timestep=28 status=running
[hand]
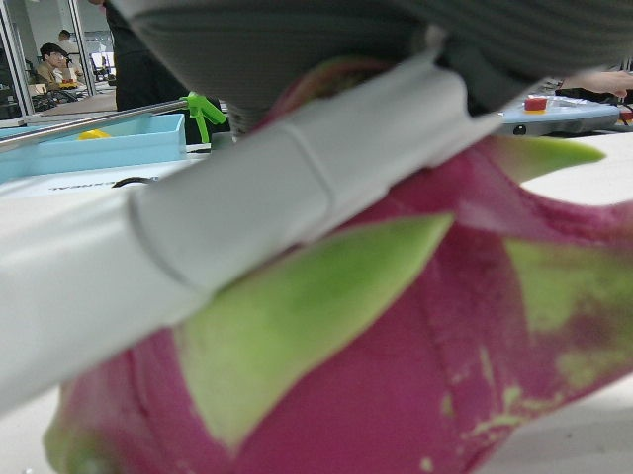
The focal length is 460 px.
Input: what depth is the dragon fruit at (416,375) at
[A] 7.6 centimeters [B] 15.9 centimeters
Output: A
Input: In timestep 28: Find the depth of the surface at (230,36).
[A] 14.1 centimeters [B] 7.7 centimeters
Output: B
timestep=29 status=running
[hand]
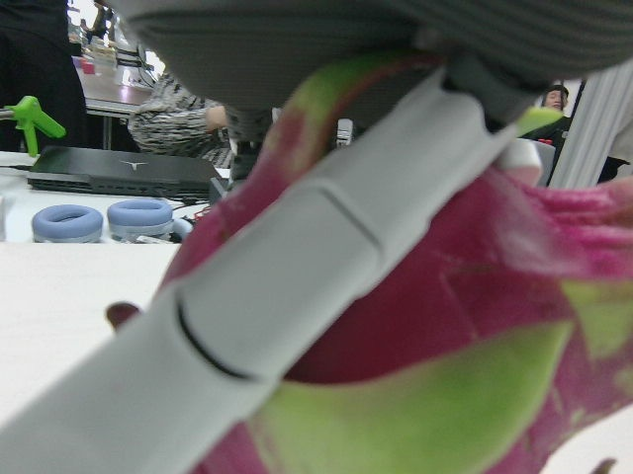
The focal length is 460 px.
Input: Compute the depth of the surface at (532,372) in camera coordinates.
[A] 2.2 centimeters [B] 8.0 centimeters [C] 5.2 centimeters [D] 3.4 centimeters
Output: B
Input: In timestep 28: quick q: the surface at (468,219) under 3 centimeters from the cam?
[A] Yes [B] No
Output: B
